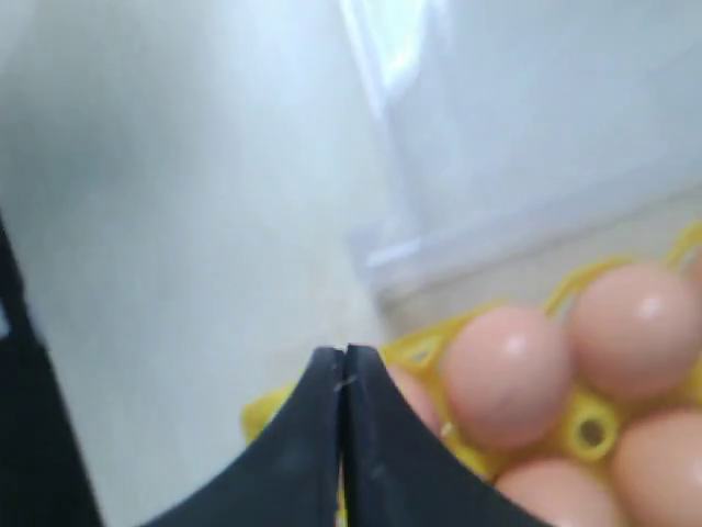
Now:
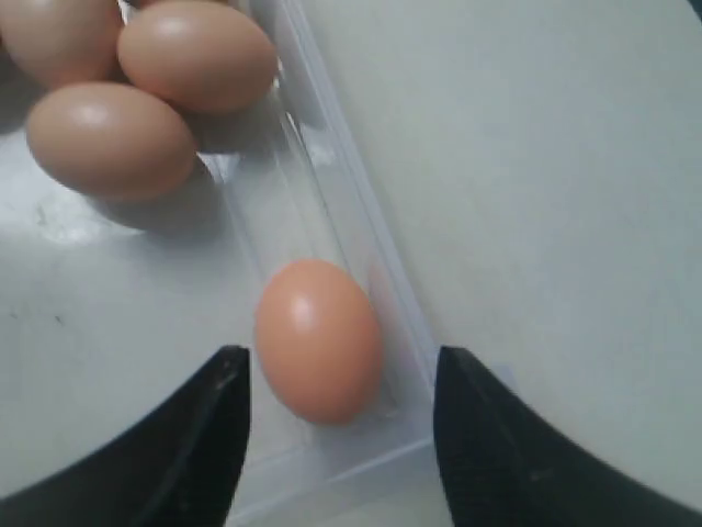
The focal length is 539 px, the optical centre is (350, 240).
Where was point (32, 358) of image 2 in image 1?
out of view
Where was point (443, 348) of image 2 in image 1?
on the gripper
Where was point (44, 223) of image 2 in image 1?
out of view
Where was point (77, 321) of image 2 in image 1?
out of view
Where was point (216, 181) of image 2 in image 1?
out of view
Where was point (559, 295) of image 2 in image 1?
out of view
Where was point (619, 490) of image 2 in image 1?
on the gripper
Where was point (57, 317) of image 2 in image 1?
out of view
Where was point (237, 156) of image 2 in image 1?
out of view
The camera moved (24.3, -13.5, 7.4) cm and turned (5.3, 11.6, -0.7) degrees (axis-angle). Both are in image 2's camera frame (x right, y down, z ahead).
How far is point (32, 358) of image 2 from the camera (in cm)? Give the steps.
In image 1: out of view, so can't triangulate
Depth by eye ≈ 20.2 cm
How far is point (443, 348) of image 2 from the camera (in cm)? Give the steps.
In image 1: it moves with the camera, so can't triangulate
Depth by eye ≈ 11.8 cm
